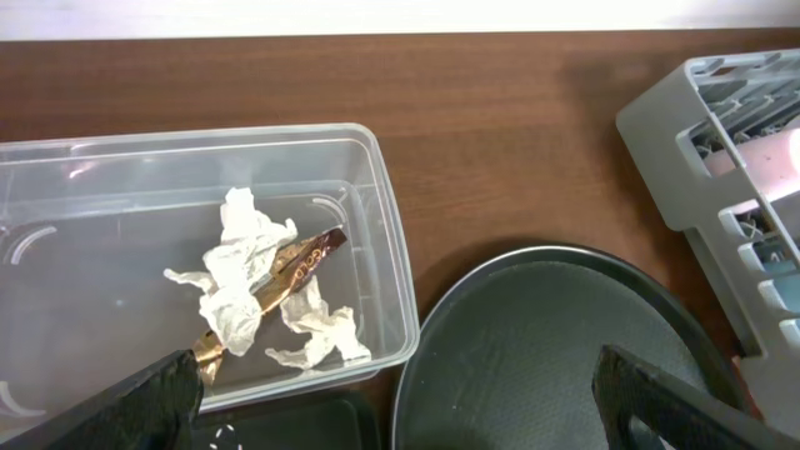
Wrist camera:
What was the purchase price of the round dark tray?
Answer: The price of the round dark tray cannot be determined from the photo.
How far from the camera would you say the brown wrapper near (294, 265) is (centimetres)?
Answer: 34.7cm
In this image, is the crumpled white napkin near (244, 281) less than 50cm from the tips of the fingers?
Answer: yes
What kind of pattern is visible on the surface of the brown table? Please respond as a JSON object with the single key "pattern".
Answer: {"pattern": "wood grain"}
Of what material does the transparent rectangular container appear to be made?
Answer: Clear plastic
